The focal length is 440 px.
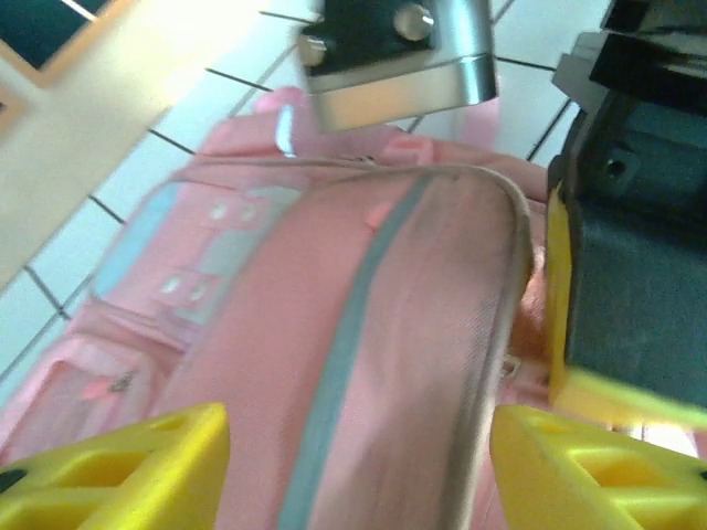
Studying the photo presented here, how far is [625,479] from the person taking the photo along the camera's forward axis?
7.3 centimetres

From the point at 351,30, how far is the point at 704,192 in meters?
0.072

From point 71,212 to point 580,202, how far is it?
1.732 feet

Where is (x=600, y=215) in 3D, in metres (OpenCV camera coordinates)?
(0.048, -0.010, 0.084)

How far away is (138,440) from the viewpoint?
73mm

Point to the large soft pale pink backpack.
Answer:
(420, 309)

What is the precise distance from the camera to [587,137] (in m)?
0.083

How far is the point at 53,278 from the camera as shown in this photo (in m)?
0.440

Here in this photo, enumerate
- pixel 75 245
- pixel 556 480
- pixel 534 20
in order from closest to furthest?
1. pixel 556 480
2. pixel 534 20
3. pixel 75 245

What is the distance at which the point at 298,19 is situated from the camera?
49.8cm

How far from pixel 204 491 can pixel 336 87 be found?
0.082 m

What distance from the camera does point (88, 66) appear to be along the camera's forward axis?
42.9 centimetres

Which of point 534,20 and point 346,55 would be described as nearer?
point 346,55

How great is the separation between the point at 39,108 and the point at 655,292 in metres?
0.513

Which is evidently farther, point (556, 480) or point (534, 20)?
point (534, 20)

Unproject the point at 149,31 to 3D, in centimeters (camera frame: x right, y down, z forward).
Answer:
(-21.2, -24.9, 45.5)

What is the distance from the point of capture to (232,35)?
1.716 feet

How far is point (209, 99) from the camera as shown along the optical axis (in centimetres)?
48.6
